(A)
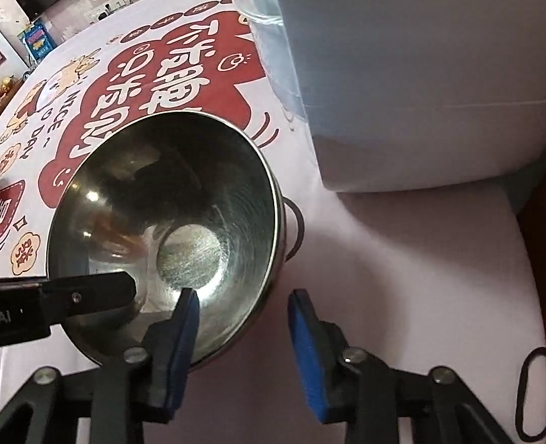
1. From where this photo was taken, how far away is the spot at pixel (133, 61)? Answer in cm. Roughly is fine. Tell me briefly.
The camera is 38 centimetres from the spot at pixel (133, 61).
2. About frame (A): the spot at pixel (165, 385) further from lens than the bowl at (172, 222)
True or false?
False.
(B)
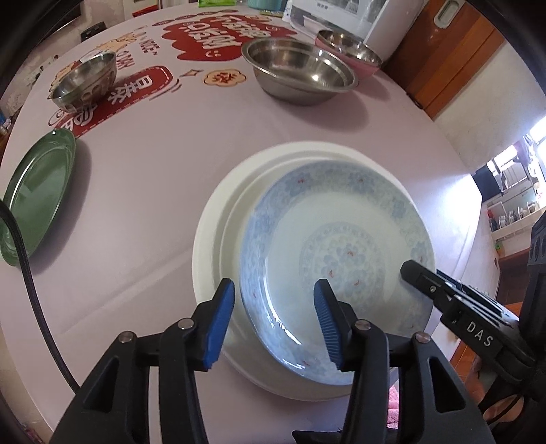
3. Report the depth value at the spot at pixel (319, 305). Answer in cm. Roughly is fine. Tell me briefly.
Looks like 11 centimetres.
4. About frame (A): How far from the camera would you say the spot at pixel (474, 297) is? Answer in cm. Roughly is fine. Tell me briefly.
14 centimetres, roughly.
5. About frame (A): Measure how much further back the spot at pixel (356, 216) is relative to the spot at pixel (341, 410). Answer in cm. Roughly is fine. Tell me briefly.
Roughly 11 centimetres.
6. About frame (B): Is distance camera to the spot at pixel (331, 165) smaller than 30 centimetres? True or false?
True.
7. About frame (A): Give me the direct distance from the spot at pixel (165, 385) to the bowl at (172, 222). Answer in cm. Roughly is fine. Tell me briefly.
Roughly 11 centimetres in a straight line.
